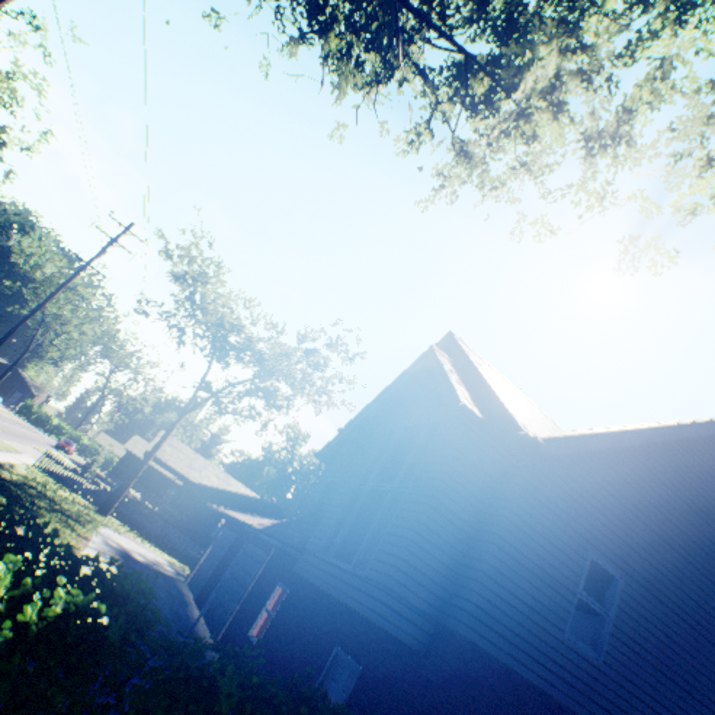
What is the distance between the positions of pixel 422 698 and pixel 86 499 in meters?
27.8

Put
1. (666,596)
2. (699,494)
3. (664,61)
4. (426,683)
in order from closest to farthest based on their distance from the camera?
(664,61) < (426,683) < (666,596) < (699,494)

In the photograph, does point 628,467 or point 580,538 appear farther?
point 628,467

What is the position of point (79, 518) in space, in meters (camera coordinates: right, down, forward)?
(-12.52, 7.23, 21.23)

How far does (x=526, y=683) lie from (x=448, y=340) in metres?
9.21

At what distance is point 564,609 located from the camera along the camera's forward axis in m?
8.27

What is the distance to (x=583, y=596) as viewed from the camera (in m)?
8.57

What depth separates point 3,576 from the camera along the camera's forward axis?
8.93 ft

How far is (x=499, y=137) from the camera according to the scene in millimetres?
10910

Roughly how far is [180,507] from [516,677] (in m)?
40.1

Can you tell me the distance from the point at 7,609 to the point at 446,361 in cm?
956

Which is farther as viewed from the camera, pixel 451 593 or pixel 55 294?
pixel 55 294

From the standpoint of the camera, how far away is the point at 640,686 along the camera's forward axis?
28.3ft

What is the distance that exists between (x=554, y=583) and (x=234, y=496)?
32.0 m

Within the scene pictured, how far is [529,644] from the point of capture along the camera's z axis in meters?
7.82

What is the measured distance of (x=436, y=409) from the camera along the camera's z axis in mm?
10339

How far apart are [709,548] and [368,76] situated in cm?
1579

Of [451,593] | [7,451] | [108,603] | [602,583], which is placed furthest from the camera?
[7,451]

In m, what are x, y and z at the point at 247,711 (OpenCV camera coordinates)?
(-0.69, 2.22, 2.95)

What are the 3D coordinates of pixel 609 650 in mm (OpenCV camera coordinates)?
(4649, 5383, 8514)

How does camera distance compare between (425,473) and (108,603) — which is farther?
(425,473)

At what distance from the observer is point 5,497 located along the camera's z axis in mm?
15922

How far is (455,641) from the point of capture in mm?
7263
